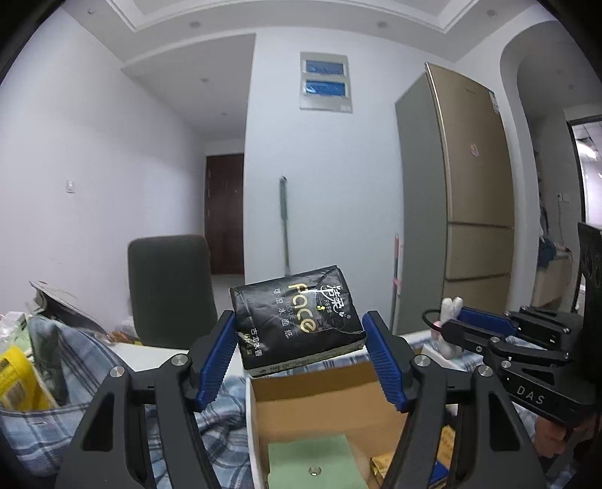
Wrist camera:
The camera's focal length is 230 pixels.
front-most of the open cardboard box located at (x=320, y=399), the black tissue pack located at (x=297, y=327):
the black tissue pack
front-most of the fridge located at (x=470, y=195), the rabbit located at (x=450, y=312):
the rabbit
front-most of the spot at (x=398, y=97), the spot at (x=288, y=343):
the spot at (x=288, y=343)
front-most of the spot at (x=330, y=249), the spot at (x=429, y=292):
the spot at (x=429, y=292)
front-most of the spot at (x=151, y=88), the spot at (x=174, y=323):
the spot at (x=174, y=323)
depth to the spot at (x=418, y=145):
1.020 m
